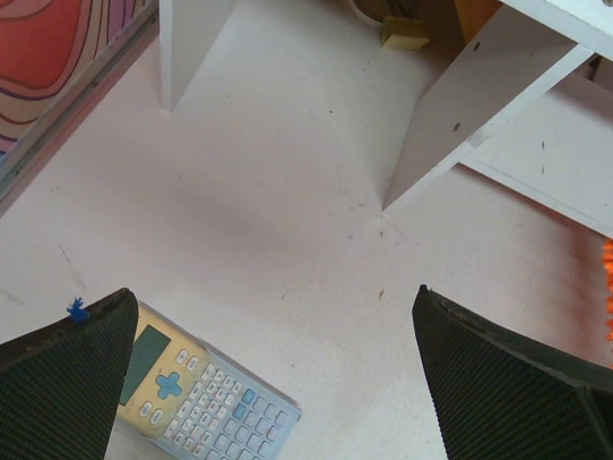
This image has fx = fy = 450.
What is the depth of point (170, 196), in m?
0.410
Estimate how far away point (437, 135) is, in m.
0.394
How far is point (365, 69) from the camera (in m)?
0.515
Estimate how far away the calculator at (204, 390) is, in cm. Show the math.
True size ≈ 8.2 cm
Edge pixels: (165, 450), (227, 357)
Size in the image = √((227 − 165)² + (450 − 357)²) = 112 px
Depth = focal length × true size / size in the image = 450 × 8.2 / 112 = 32.9 cm
